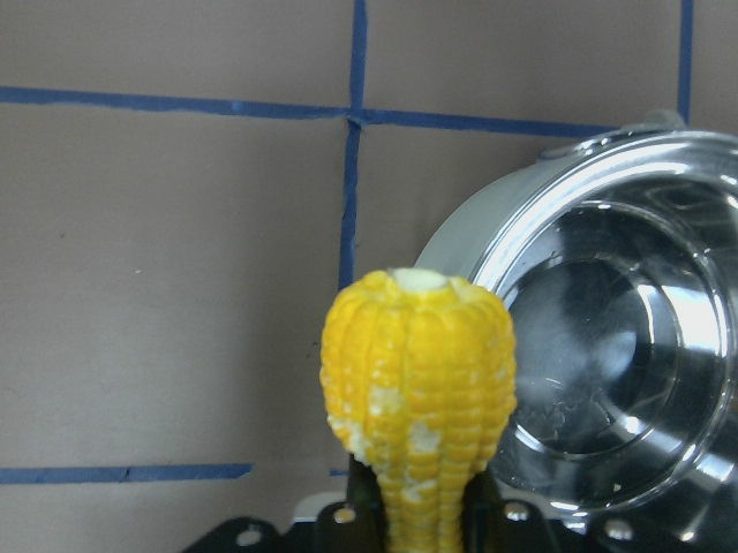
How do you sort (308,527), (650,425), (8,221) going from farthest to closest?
(650,425), (8,221), (308,527)

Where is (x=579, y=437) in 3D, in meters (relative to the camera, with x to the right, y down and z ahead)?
(0.139, 0.106, 0.358)

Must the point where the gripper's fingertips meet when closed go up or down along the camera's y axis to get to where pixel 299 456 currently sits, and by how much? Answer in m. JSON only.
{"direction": "down", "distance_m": 0.063}

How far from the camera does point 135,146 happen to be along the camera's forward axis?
34.4 centimetres

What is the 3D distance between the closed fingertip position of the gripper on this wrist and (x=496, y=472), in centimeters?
18.8

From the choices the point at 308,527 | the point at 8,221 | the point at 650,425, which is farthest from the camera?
the point at 650,425

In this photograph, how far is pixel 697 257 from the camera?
332 mm

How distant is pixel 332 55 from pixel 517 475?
11.72 inches

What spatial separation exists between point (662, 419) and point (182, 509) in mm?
324

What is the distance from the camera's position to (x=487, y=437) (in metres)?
0.14

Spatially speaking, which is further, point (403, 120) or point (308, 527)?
point (403, 120)

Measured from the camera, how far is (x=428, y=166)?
368 millimetres

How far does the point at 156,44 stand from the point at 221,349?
0.663 ft

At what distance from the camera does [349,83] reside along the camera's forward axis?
1.181 ft

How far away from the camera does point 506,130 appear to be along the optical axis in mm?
375

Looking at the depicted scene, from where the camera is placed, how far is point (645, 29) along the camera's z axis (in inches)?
15.19

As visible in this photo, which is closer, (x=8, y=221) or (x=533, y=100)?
(x=8, y=221)

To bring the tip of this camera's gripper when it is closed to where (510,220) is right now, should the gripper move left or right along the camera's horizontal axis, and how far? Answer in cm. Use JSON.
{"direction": "right", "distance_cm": 4.9}

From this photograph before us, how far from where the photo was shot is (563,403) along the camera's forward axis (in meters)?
0.36

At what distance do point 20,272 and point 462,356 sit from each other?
319 mm

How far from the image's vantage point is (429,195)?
369 mm

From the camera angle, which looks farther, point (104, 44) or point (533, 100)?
point (533, 100)

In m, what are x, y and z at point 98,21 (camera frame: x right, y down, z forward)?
(-0.174, -0.164, 0.339)

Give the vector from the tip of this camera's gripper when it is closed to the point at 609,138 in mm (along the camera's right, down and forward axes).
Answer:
(103, -126, 100)

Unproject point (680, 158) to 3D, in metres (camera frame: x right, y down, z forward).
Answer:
(0.147, -0.057, 0.254)

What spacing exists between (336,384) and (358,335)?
17 millimetres

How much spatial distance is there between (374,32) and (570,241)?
191 mm
